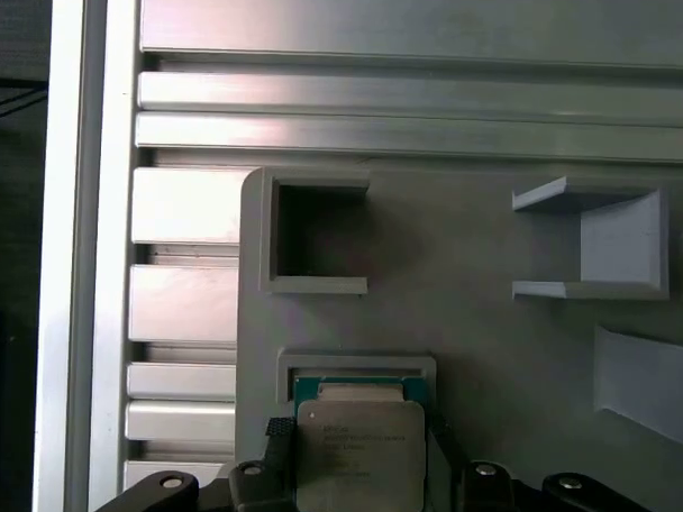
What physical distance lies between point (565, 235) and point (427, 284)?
0.059 m

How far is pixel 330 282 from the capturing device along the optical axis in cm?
13.6

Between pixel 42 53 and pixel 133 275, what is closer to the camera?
pixel 133 275

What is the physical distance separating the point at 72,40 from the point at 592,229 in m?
0.222

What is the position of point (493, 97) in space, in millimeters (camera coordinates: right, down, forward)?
(63, -66, 187)

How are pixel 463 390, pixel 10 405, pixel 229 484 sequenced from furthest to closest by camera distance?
pixel 10 405 > pixel 463 390 > pixel 229 484

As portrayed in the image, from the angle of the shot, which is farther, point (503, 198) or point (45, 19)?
point (45, 19)

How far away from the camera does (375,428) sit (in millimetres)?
145

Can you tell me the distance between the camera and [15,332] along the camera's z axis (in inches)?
39.56

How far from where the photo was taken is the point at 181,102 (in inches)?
7.21

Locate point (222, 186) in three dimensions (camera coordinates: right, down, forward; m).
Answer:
(-0.048, -0.028, 0.182)

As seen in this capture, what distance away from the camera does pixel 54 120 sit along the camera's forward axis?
180 millimetres

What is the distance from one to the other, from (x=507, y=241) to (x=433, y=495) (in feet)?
0.319

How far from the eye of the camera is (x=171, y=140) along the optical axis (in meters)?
0.182

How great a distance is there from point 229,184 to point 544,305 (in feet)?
0.443

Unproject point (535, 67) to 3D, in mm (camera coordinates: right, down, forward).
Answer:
(81, -79, 187)

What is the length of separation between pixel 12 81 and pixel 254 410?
3.360ft

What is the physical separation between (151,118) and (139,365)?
10.2 cm

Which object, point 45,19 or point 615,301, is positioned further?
point 45,19

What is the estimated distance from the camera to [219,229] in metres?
0.181

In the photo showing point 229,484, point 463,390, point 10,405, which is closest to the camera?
point 229,484

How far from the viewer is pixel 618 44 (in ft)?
0.617

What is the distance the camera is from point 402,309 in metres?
0.175
